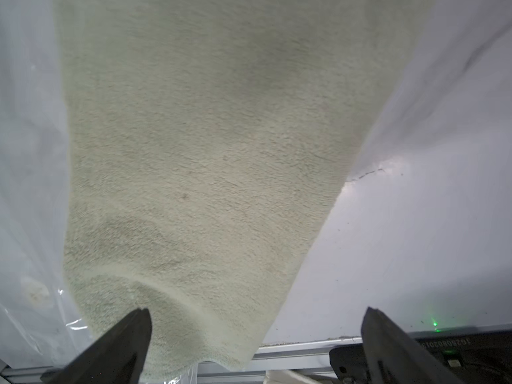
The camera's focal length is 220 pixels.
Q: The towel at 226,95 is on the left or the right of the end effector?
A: Left
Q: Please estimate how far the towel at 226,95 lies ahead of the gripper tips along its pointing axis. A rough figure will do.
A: ~9 centimetres
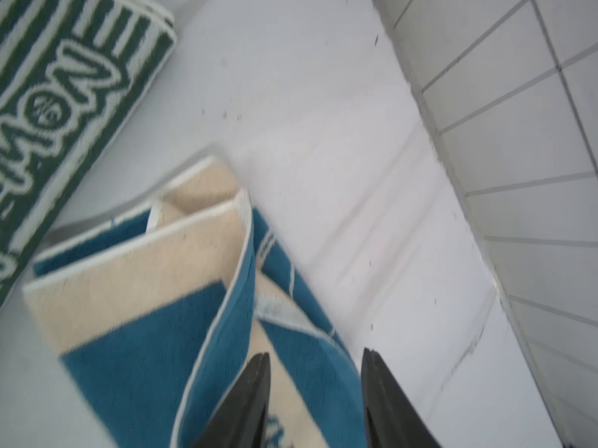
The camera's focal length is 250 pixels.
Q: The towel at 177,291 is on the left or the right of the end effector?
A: Left
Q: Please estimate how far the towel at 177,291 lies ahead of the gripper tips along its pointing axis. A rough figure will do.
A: ~9 centimetres
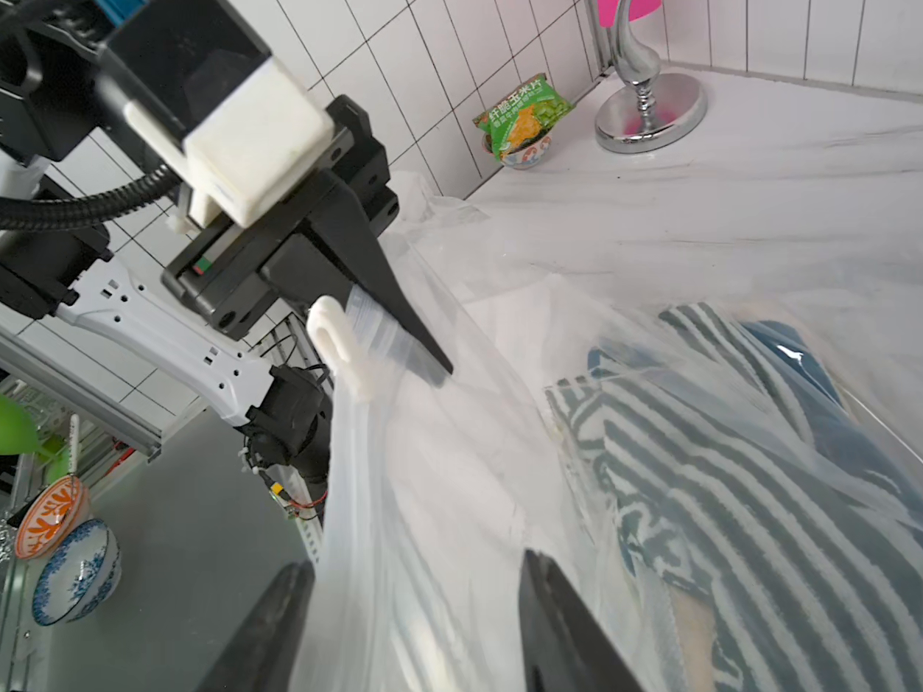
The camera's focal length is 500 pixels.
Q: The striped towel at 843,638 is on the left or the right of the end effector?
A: Right
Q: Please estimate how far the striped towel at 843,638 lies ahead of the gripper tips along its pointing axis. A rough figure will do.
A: ~10 centimetres
